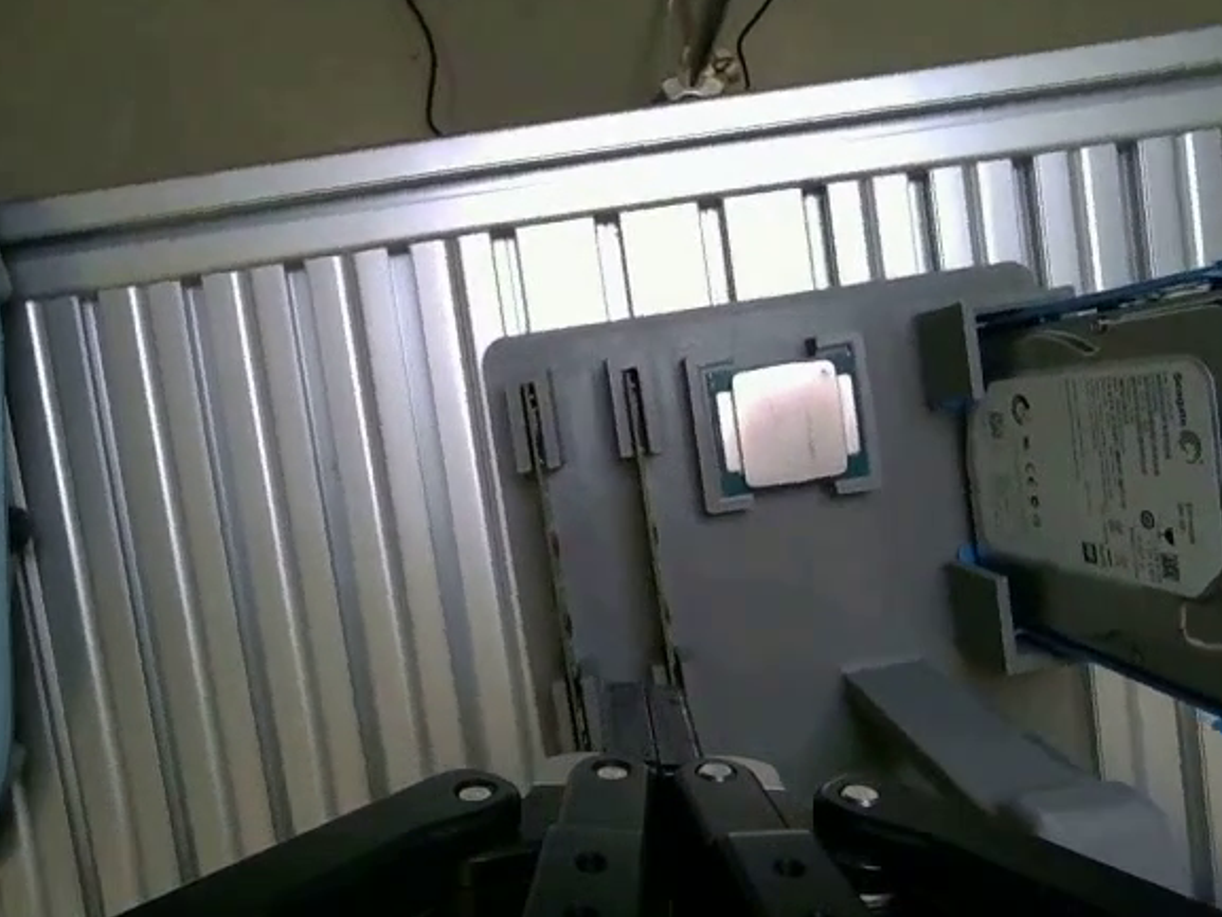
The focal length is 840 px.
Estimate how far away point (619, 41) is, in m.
1.150
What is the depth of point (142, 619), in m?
0.326
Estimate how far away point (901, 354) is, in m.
0.310
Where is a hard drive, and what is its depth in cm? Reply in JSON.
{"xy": [1110, 433], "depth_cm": 22.4}
